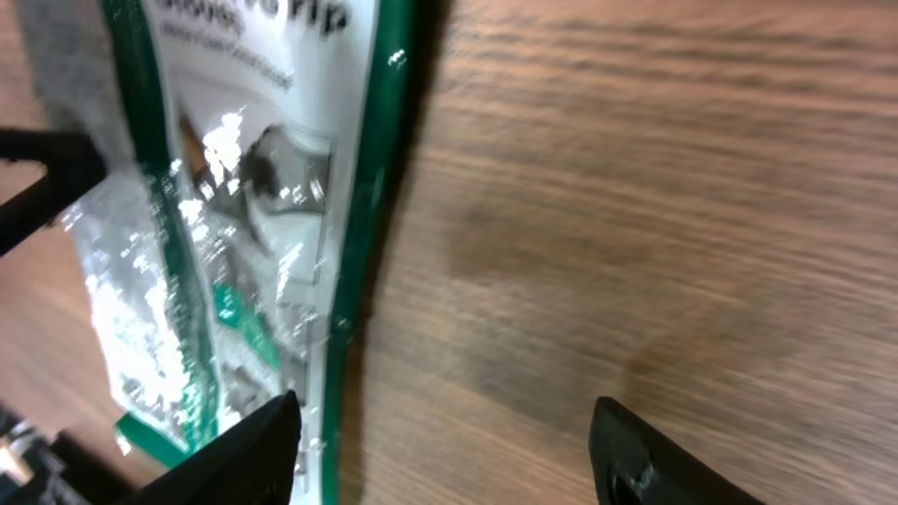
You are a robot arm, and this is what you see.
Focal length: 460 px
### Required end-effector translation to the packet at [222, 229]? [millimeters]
68 millimetres left, 20 millimetres up, 56 millimetres forward

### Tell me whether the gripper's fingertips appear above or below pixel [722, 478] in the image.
above

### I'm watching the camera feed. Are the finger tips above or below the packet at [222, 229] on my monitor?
below

